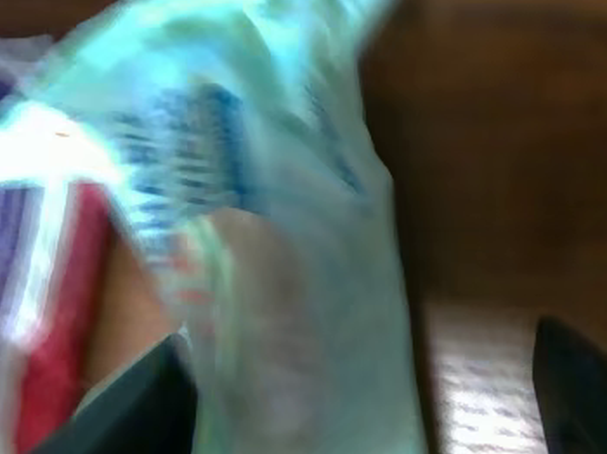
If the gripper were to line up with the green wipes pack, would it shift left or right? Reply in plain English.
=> I'm going with left.
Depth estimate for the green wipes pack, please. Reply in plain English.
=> It's 0.080 meters away.
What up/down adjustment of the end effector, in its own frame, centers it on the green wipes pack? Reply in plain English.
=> You need 0.046 meters up.
